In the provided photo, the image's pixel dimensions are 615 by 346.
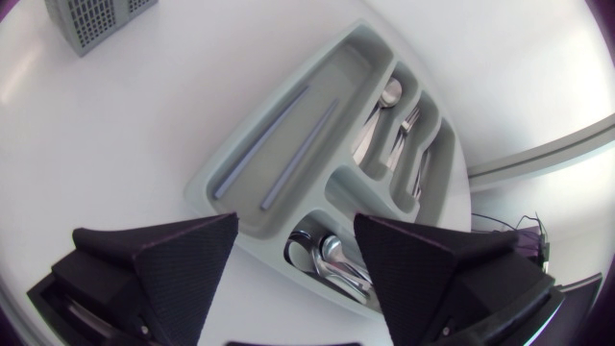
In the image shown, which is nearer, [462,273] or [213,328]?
[462,273]

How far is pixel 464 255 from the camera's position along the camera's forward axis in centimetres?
3.8

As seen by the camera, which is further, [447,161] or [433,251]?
[447,161]

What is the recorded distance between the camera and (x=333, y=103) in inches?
11.16

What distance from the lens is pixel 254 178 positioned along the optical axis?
0.693 ft

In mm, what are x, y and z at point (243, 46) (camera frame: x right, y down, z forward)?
(-70, -147, 245)

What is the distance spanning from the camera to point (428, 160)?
347mm

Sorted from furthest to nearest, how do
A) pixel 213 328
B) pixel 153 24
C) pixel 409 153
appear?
pixel 409 153
pixel 153 24
pixel 213 328

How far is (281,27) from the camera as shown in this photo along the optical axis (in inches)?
11.16

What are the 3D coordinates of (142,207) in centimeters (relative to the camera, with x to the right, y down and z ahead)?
(-14.0, 4.1, 15.7)

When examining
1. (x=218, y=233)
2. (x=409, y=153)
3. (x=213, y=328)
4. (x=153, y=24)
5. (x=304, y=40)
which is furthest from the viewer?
(x=409, y=153)

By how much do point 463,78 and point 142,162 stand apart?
74.7 centimetres

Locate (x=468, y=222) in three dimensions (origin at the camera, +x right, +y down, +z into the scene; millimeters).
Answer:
(428, 153, 413)

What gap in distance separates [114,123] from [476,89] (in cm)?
81.0

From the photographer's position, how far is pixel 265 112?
188 mm

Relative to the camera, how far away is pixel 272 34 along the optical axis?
10.71 inches

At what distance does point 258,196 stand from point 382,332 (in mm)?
273

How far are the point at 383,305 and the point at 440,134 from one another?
1.242 feet

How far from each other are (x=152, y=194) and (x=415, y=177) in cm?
33.4

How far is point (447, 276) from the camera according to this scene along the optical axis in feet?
0.135

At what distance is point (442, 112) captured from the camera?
330 millimetres

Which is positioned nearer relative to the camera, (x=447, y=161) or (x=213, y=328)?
(x=213, y=328)

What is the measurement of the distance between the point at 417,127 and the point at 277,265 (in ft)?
1.044
